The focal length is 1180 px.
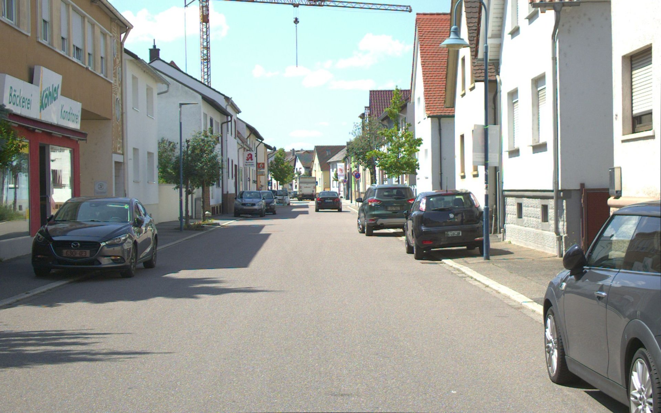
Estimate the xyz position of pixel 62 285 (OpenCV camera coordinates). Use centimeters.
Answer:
(-444, 138, 1969)

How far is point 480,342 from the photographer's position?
38.6 feet

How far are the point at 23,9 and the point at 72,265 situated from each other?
30.2 feet

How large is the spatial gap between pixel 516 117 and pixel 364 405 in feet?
74.9

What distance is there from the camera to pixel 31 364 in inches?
410

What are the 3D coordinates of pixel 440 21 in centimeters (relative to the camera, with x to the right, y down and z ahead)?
(548, -877, 5740)

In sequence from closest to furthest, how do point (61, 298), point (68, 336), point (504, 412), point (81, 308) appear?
1. point (504, 412)
2. point (68, 336)
3. point (81, 308)
4. point (61, 298)

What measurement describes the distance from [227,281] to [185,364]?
9560 mm

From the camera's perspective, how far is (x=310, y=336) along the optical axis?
39.6ft

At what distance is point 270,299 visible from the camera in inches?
635

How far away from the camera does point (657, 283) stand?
6.76 metres

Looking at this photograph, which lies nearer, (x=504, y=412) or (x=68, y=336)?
(x=504, y=412)

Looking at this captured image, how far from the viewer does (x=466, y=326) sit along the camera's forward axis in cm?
1304

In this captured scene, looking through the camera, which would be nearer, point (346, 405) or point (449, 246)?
point (346, 405)

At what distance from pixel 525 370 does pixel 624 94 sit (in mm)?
10516

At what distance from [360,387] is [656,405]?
2949 mm

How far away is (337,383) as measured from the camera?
9.18 metres

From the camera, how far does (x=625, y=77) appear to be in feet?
76.5

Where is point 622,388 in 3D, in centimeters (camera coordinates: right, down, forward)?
(184, 116, 737)

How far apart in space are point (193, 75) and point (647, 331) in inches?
2785

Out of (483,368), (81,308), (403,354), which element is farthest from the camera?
(81,308)

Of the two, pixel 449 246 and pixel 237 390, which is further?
pixel 449 246

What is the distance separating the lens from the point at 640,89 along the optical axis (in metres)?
19.0
